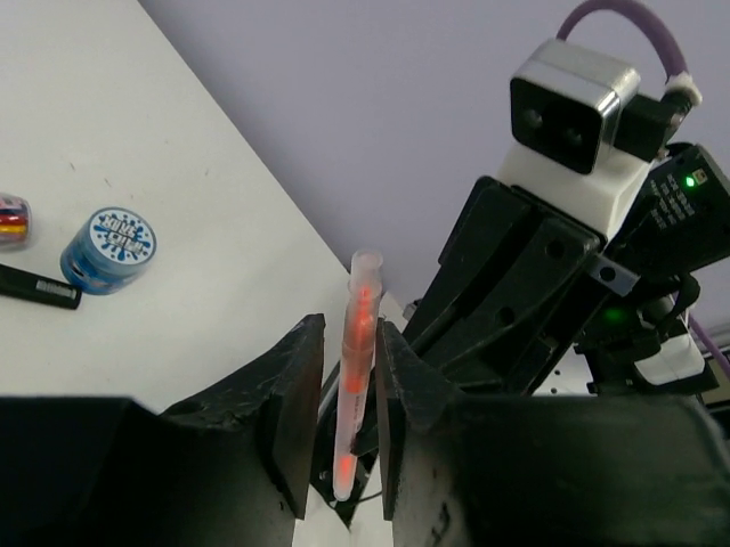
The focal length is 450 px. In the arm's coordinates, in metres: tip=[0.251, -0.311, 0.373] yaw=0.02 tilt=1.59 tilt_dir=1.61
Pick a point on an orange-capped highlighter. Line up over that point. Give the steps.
Orange-capped highlighter: pixel (350, 401)
Going straight down, the gripper lands at: (15, 512)
Gap right in the image ≈ 0.025 m
Gap up in the image ≈ -0.010 m (measured parallel to the ground, though from here the point appears above the landing spot)
Image right, in the arm's axes = (cos(yaw), sin(yaw)) = (cos(0.02), sin(0.02)) = (1.000, 0.020)
Image up, in the arm's axes = (-sin(yaw), cos(yaw)) = (-0.020, 1.000)
Move = gap right * image right + gap up * image up = 0.025 * (1.000, 0.020) + (-0.010) * (-0.020, 1.000) = (0.025, -0.009) m
Target = tip + move = (0.251, -0.311) + (0.025, -0.009) = (0.276, -0.320) m
Distance to move = sqrt(0.025^2 + (-0.009)^2) = 0.027 m
Lined up before moving (within 0.02 m)? 0.027 >= 0.02, so no
